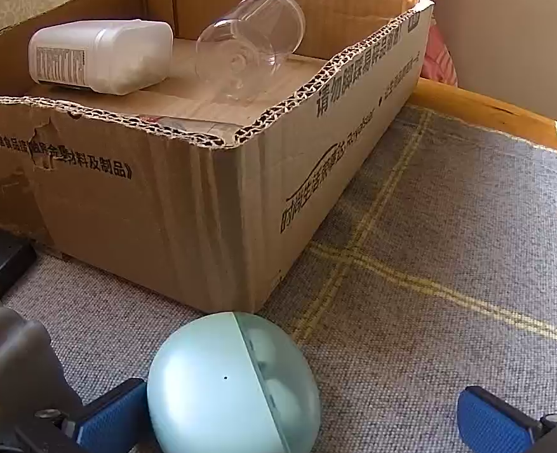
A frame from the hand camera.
Depth to the point at (533, 409), please.
A) 5in
B) 2in
C) 4in
A)
how far is the point at (105, 222) from the point at (444, 342) in real life
A) 5in
B) 23in
C) 50in
D) 11in
A)
What's the depth of the point at (97, 79) in this frame?
A) 16in
B) 25in
C) 10in
D) 39in
C)
the point at (105, 222) or the point at (352, 443) nearer to camera
A) the point at (352, 443)
B) the point at (105, 222)
A)
Estimate the distance between the camera and the point at (40, 230).
A) 3in
B) 5in
C) 4in
D) 8in
D)
Depth comparison between the point at (444, 342) and the point at (528, 268): which is farther?
A) the point at (528, 268)
B) the point at (444, 342)
A)
how far is it the point at (533, 409) to the point at (97, 79)
A) 11in
B) 22in
A)
